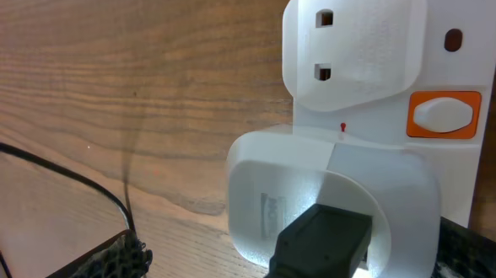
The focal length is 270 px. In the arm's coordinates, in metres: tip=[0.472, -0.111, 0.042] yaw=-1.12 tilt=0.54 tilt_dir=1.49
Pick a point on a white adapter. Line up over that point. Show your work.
White adapter: pixel (390, 53)
Spot straight below the gripper: (266, 244)
Error right in the picture ≈ 0.033 m
Error up in the picture ≈ 0.064 m
Picture right, in the arm's axes = (cos(yaw), sin(yaw)) = (cos(-1.12), sin(-1.12)) = (0.436, -0.900)
Picture up, in the arm's axes = (-sin(yaw), cos(yaw)) = (0.900, 0.436)
Move = error right × picture right + error up × picture up = 0.033 × (0.436, -0.900) + 0.064 × (0.900, 0.436) = (0.072, -0.002) m
New position = tip + move = (0.472, -0.111) + (0.072, -0.002) = (0.544, -0.113) m
Distance to move = √(0.072² + (-0.002)²) = 0.072 m
Lined up before the move (within 0.02 m)? 0.072 ≥ 0.02, so no
